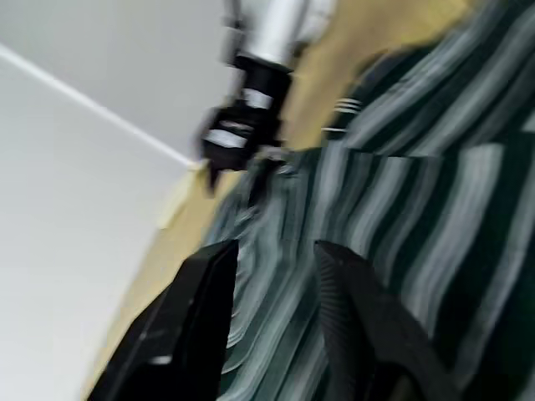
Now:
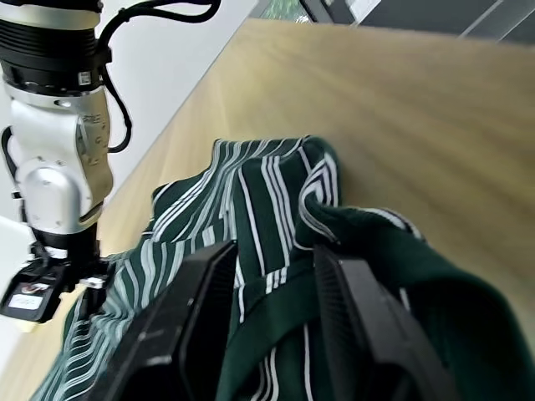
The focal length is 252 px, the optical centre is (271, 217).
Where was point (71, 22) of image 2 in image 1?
out of view
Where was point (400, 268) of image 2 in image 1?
on the gripper
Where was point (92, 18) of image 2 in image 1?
out of view
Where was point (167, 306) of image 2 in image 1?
on the gripper
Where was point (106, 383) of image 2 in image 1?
on the gripper
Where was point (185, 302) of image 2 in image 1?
on the gripper
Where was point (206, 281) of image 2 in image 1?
on the gripper
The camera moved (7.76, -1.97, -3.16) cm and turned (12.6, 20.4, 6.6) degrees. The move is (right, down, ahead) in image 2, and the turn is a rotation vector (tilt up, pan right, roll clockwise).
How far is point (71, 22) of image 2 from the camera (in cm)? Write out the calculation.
Same point in image 1: out of view, so can't triangulate
Depth by eye: about 15.2 cm
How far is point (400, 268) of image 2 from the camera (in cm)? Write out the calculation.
Same point in image 1: it moves with the camera, so can't triangulate
Depth by eye: about 8.6 cm
